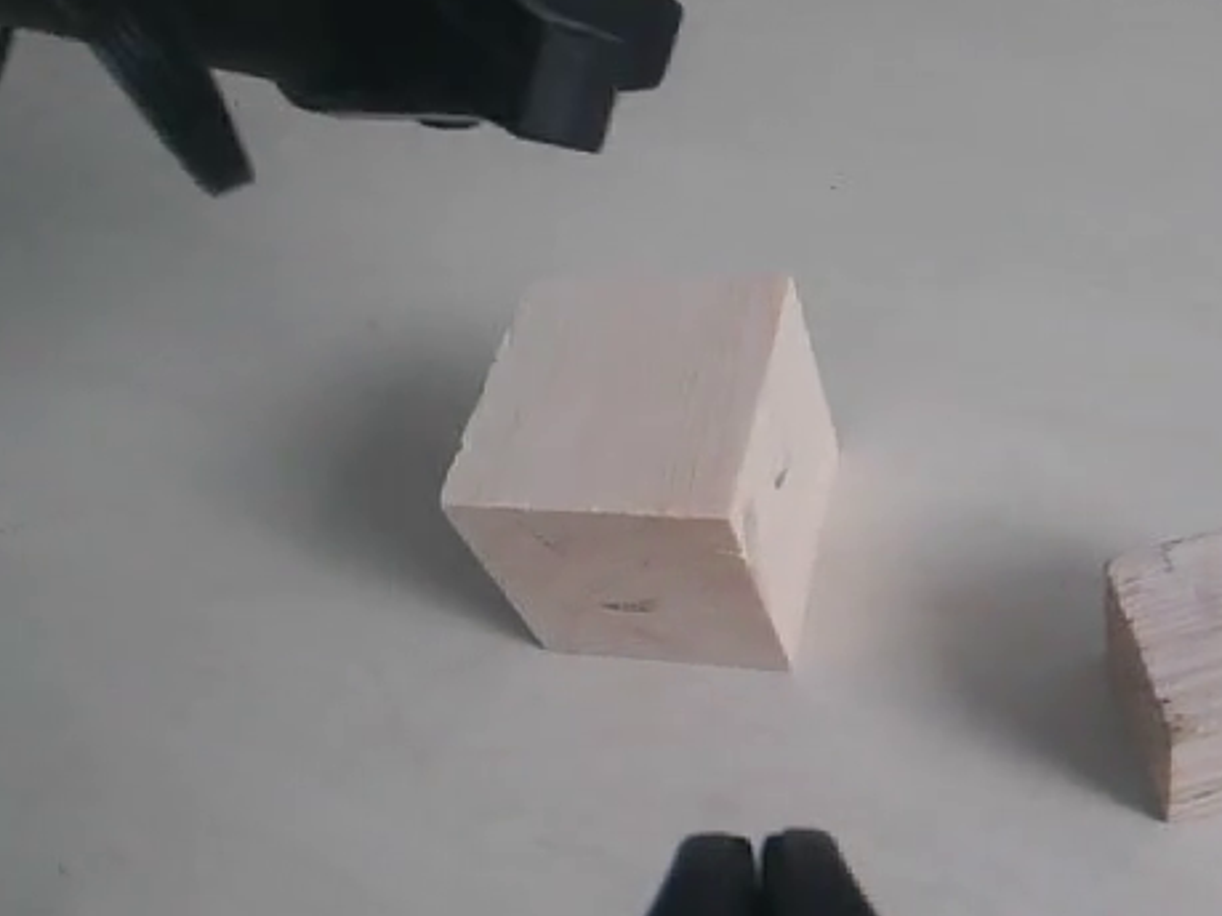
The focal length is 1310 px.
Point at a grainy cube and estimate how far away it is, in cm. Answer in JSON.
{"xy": [642, 472], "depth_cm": 32.6}
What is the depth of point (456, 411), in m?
0.47
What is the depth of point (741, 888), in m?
0.10
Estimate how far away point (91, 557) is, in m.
0.47
